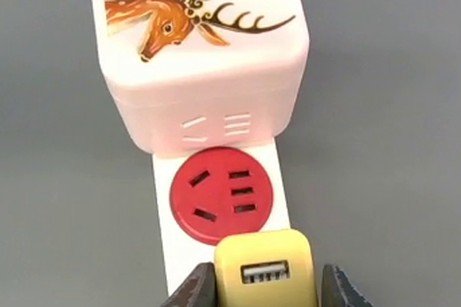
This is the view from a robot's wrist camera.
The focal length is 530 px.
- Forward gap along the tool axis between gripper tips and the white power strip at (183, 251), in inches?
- The white power strip at (183, 251) is 1.5 in ahead.
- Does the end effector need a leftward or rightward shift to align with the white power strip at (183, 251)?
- I'm going with left.
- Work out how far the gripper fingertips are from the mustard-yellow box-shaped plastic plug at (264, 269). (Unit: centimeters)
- About 1.6 cm.
